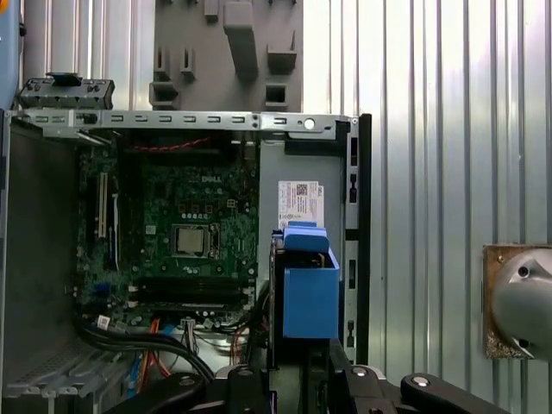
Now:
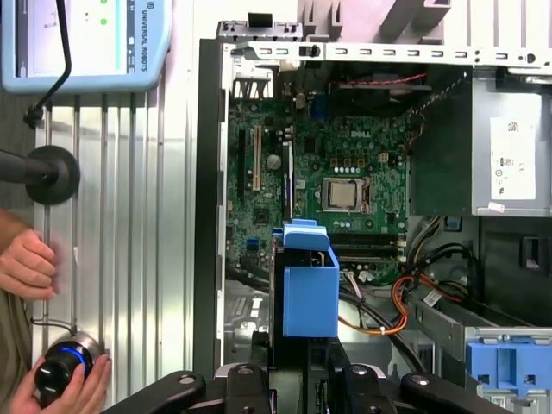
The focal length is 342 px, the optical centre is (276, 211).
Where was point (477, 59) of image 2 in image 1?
[255, 124]
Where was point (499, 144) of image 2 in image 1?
[288, 208]
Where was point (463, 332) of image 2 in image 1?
hidden
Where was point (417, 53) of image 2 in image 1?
[193, 119]
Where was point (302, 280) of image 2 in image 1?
moved
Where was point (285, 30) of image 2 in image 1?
[89, 89]
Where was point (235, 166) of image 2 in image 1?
[85, 211]
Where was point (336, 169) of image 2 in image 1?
[184, 215]
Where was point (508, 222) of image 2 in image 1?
hidden
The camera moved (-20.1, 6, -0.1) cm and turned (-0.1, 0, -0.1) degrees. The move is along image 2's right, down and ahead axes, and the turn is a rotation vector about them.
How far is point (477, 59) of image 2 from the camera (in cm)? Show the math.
Same point in image 1: (255, 124)
Lens distortion: small
Without the rotation = (255, 124) rotated by (0.1, 0, 0.1) degrees = (255, 123)
Shift in x = 255 - 477 = -222 px
Pixels from centre = 255 - 276 = -21 px
Depth = (focal length * move right - pixels from centre * move ahead) / shift = (342 * (-20.1) - (-21) * (-0.1)) / (-222) = (-6874.2 - 2.1) / (-222) = -6876.3 / (-222) = 31.0 cm
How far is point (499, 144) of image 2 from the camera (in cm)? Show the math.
Same point in image 1: (288, 208)
Lens distortion: small
Without the rotation = (288, 208) rotated by (0.1, 0, 0.1) degrees = (288, 207)
Shift in x = 288 - 499 = -211 px
Pixels from centre = 288 - 276 = 12 px
Depth = (focal length * move right - pixels from centre * move ahead) / shift = (342 * (-20.1) - 12 * (-0.1)) / (-211) = (-6874.2 - (-1.2)) / (-211) = -6873 / (-211) = 32.6 cm
